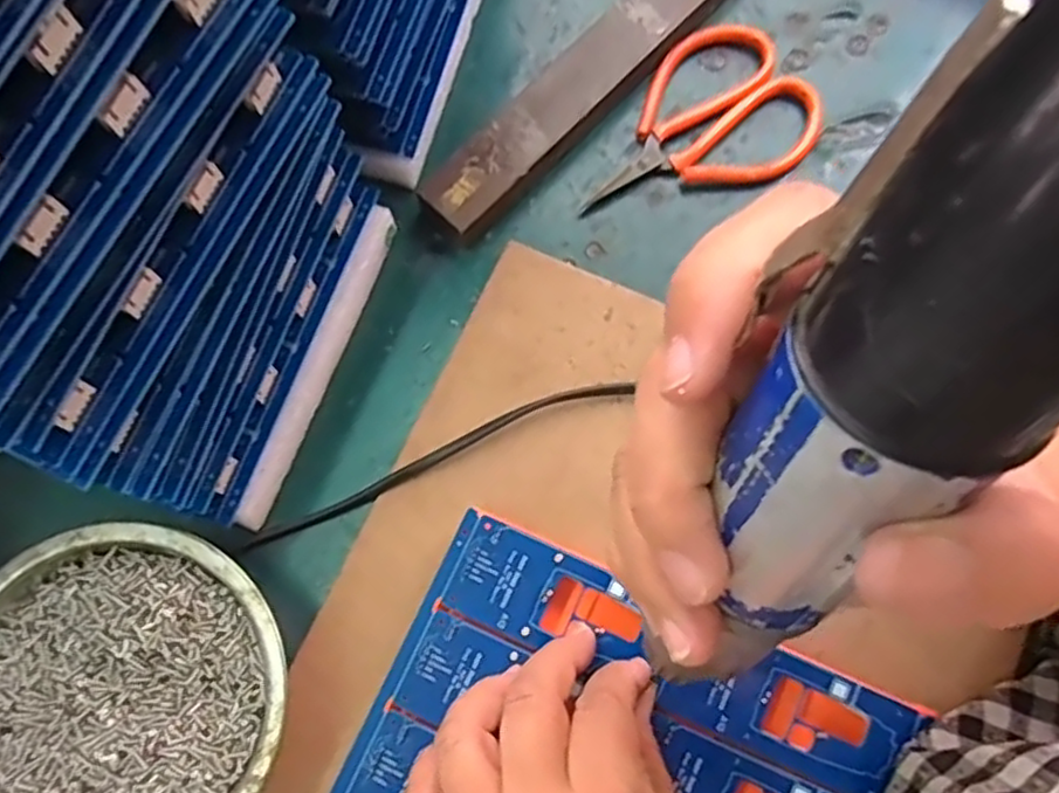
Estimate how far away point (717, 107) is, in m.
0.34
